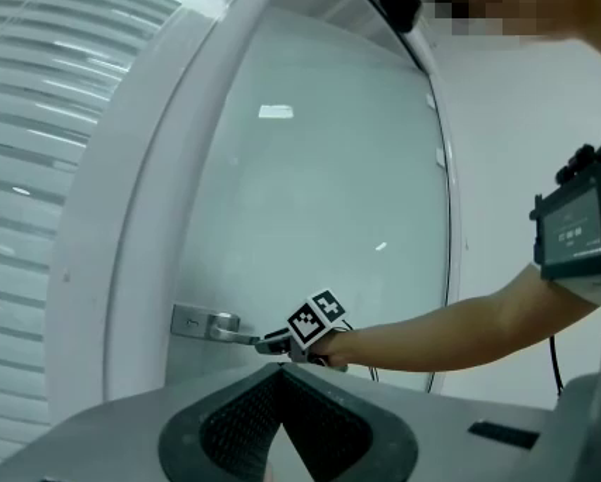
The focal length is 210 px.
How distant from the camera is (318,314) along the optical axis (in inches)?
13.34

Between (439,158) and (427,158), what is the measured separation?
0.249 feet

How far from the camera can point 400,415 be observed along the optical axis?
53mm

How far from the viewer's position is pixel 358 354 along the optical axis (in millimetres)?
321

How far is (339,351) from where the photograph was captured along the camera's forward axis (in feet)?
1.09

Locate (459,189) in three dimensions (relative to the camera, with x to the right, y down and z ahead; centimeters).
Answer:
(70.6, -23.8, 84.5)

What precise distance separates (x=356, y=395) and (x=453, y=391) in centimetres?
104.6

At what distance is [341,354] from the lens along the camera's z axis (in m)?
0.33

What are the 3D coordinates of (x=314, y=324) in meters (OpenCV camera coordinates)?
(0.025, 0.139, 0.338)

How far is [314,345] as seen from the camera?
1.126 feet

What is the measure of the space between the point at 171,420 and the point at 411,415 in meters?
0.08

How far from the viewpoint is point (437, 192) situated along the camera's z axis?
777mm

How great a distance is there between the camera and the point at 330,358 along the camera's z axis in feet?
1.12

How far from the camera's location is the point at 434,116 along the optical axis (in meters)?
0.88

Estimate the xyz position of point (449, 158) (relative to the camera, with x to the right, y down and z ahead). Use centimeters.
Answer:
(65.6, -36.9, 83.3)
